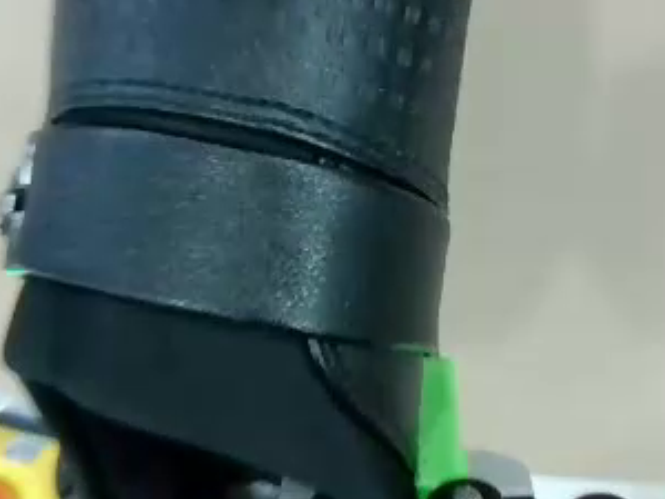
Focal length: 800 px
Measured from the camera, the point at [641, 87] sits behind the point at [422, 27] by 17.4 cm.
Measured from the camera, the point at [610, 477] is 33.7 cm away.
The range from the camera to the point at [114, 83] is 9.8 cm.
